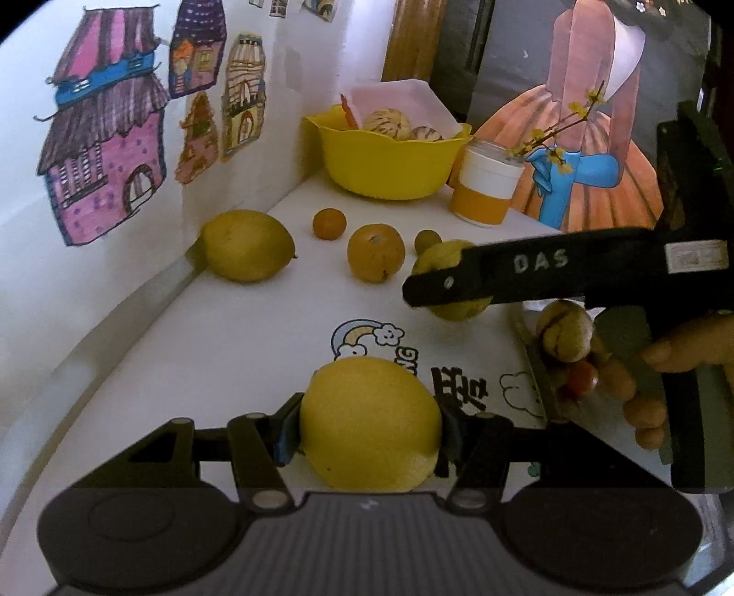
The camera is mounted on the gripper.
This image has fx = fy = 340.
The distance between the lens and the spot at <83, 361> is 13.0 centimeters.
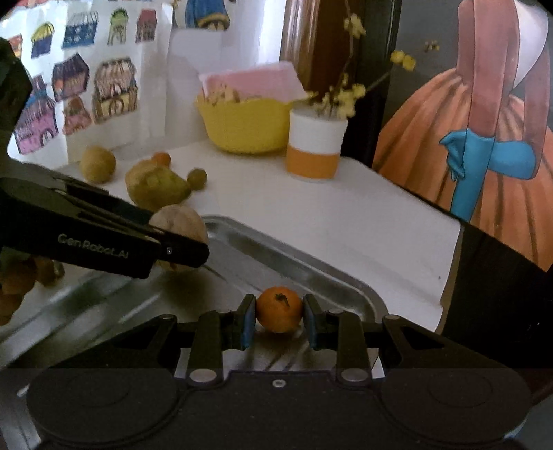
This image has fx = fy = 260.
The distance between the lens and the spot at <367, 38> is 47.4 centimeters.
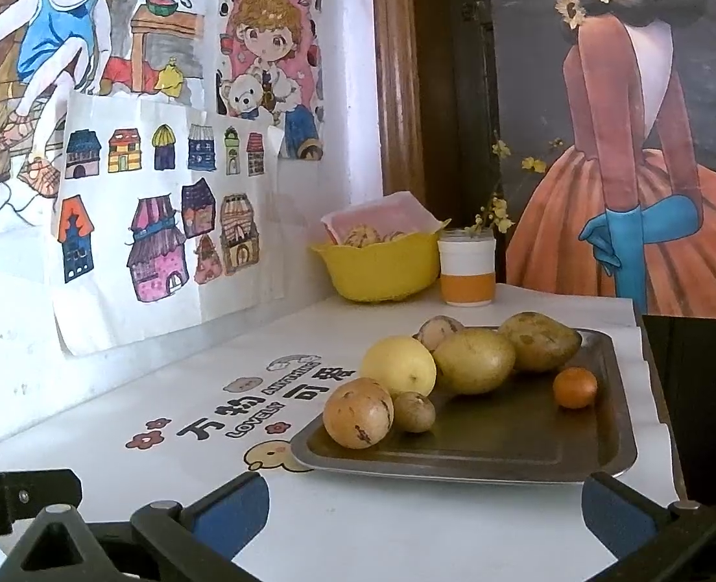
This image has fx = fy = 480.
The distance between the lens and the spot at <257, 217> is 65.4 centimeters.
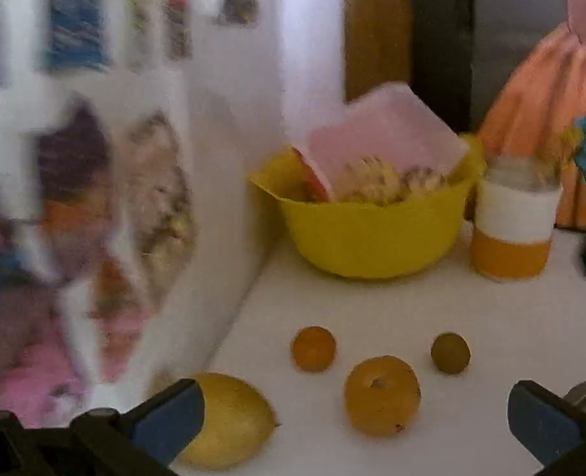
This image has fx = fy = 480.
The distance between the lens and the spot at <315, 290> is 42.3 centimeters.
